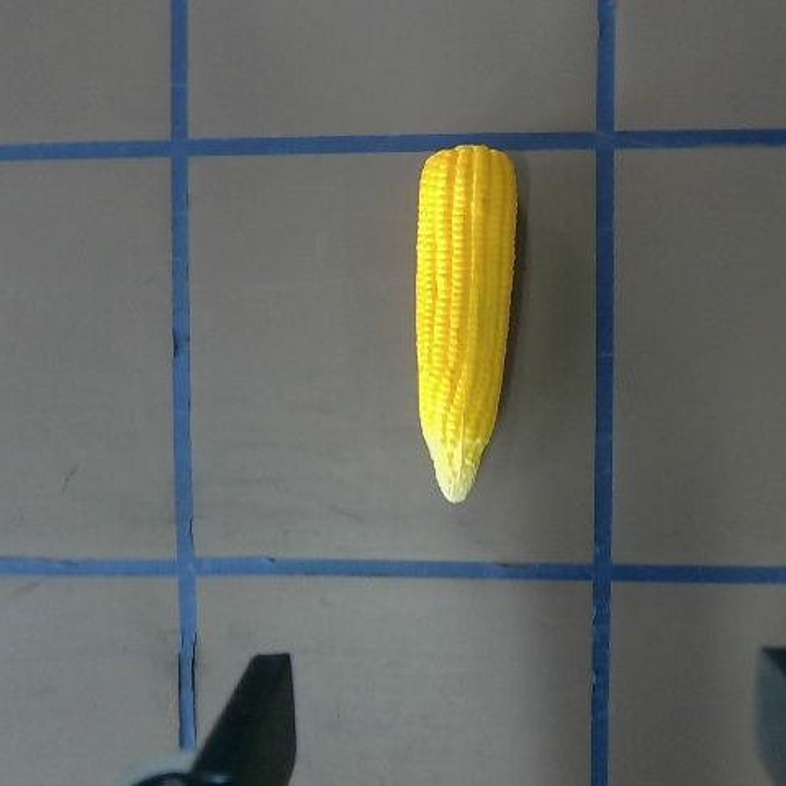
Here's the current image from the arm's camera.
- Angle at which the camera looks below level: 81 deg
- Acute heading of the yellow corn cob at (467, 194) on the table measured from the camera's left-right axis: 90 deg
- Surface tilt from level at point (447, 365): 10 deg
